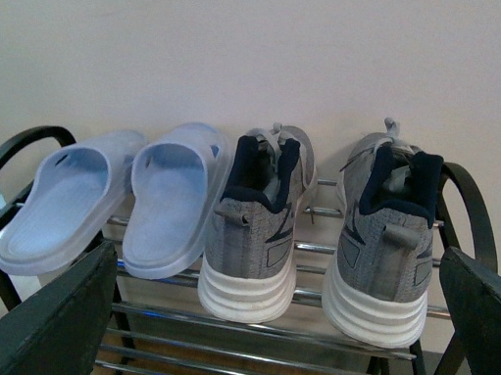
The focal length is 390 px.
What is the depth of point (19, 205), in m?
0.434
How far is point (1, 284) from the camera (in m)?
0.404
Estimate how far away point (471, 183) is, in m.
0.351
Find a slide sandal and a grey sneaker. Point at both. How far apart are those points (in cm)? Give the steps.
Slide sandal: at (82, 183), depth ≈ 43.0 cm
Grey sneaker: at (376, 281), depth ≈ 27.0 cm
Difference across the image ≈ 27.9 cm
Depth difference = 43.0 - 27.0 = 16.0 cm
Distance = √(difference across the image² + depth difference²) = √(27.9² + 16.0²) = 32.2 cm
